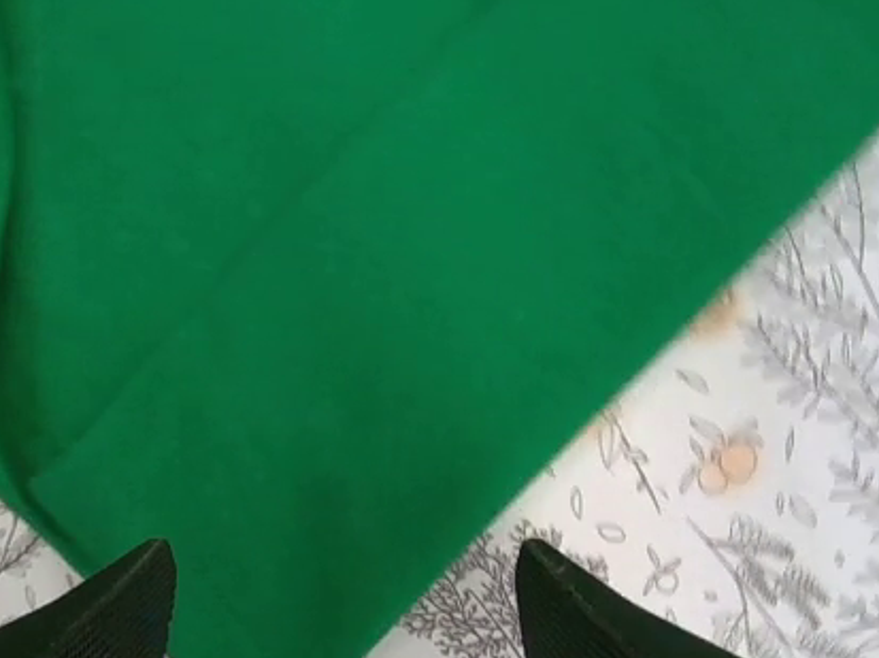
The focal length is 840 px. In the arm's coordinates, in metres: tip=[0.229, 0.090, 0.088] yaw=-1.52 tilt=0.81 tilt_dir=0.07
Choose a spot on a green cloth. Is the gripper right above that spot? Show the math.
Green cloth: pixel (256, 241)
Where the gripper would land: (350, 508)
Error right in the picture ≈ -0.025 m
Error up in the picture ≈ 0.069 m
Picture right, in the arm's axes = (cos(yaw), sin(yaw)) = (cos(-1.52), sin(-1.52)) = (0.051, -0.999)
Picture up, in the arm's axes = (-sin(yaw), cos(yaw)) = (0.999, 0.051)
Move = error right × picture right + error up × picture up = -0.025 × (0.051, -0.999) + 0.069 × (0.999, 0.051) = (0.068, 0.028) m
Goal = tip + move = (0.229, 0.090) + (0.068, 0.028) = (0.297, 0.118) m
Distance to move = √(0.068² + 0.028²) = 0.074 m
Lined up (within 0.02 m)? 0.074 ≥ 0.02, so no
